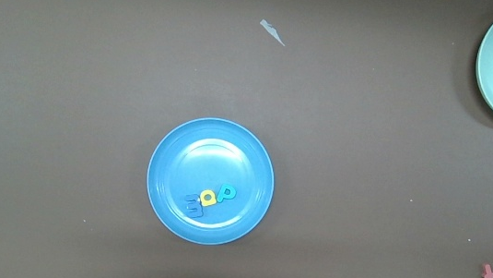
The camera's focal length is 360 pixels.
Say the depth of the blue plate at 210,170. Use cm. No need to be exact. 57
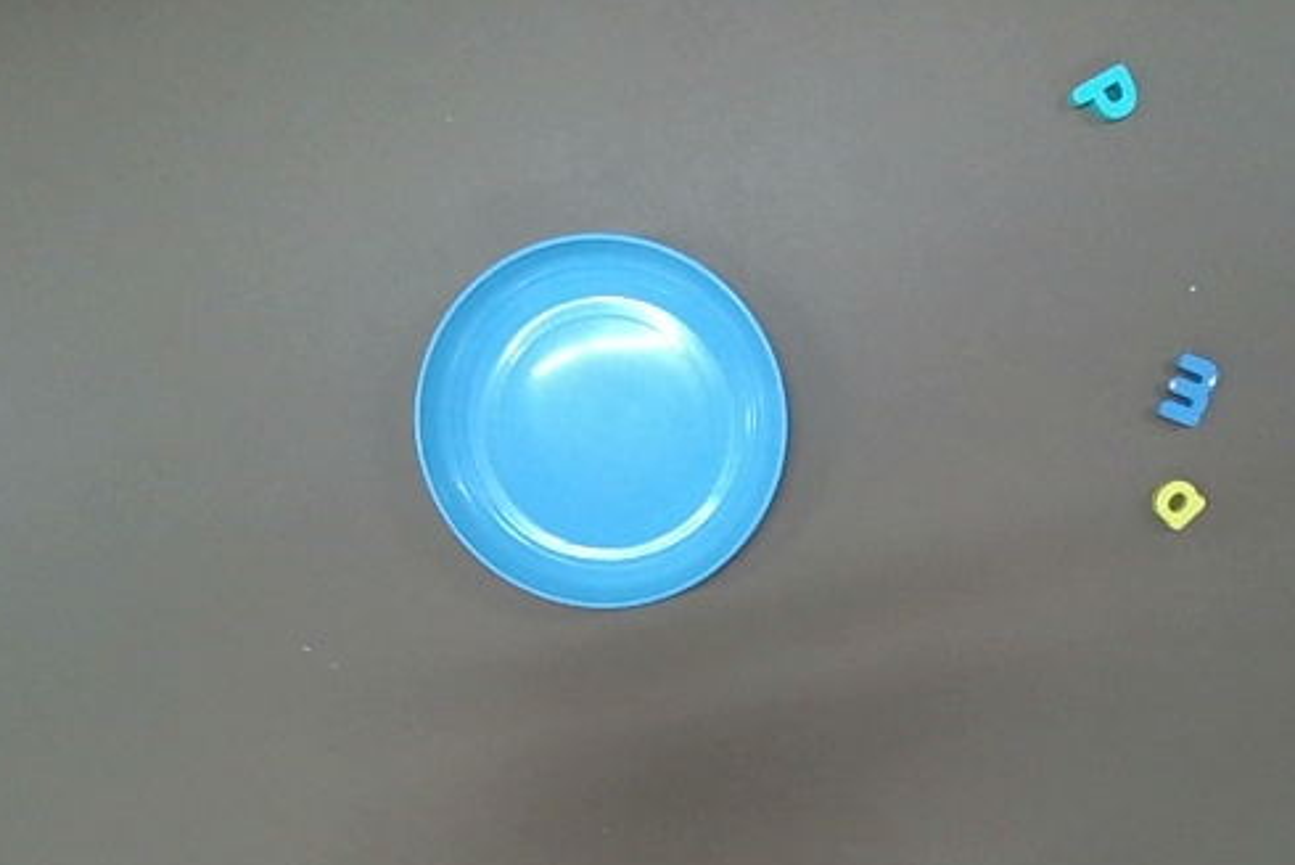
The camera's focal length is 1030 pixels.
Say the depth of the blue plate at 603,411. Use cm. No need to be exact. 56
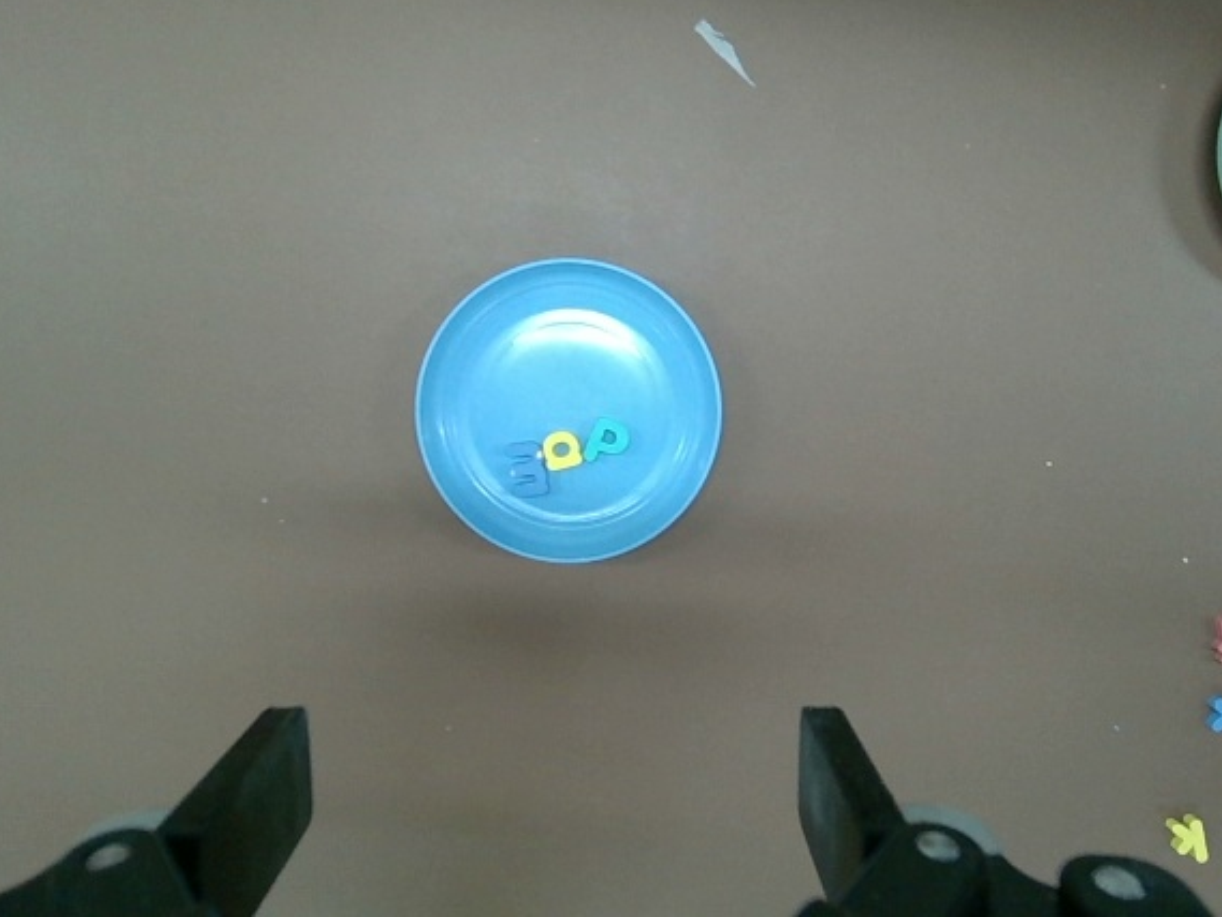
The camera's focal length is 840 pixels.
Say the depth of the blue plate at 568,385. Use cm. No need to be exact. 56
